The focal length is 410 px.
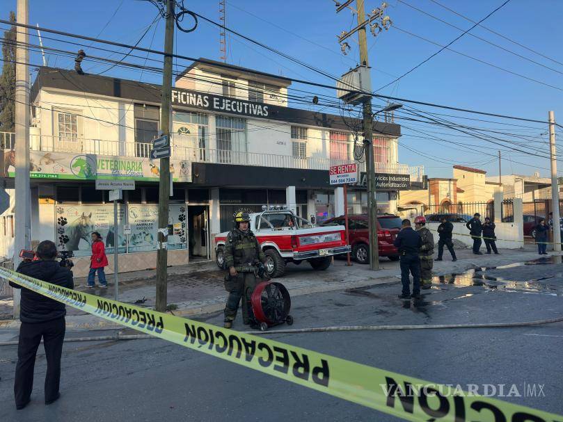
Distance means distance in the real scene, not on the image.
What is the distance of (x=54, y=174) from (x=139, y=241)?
4002mm

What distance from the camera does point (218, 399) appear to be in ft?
13.6

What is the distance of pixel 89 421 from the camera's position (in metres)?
3.80

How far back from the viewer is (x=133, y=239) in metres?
15.3

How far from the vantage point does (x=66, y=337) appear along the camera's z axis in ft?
23.8

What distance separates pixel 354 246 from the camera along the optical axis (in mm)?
15570

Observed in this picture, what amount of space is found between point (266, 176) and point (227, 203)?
2066 mm

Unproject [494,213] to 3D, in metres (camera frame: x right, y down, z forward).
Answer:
(11.13, 0.15, 21.64)

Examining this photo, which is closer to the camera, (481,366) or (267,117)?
(481,366)

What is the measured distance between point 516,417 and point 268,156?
1787 centimetres

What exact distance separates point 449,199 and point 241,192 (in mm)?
27764

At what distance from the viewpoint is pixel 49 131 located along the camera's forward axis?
14062 millimetres

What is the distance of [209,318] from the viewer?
8430 millimetres

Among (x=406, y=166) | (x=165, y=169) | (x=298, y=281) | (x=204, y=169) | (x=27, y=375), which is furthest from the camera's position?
(x=406, y=166)

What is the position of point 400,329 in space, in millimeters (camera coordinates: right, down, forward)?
(1866, 1855, 6492)

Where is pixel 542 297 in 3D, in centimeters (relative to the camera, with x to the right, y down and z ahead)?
(547, 181, 869)

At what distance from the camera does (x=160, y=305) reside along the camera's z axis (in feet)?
28.7

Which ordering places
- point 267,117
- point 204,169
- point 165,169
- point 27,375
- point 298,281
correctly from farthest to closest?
point 267,117 > point 204,169 > point 298,281 > point 165,169 > point 27,375

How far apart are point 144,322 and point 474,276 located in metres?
10.6

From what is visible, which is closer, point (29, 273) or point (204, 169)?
point (29, 273)

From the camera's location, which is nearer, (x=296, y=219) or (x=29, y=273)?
(x=29, y=273)

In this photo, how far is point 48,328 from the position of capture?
4.25 m

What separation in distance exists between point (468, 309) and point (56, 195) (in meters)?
12.9
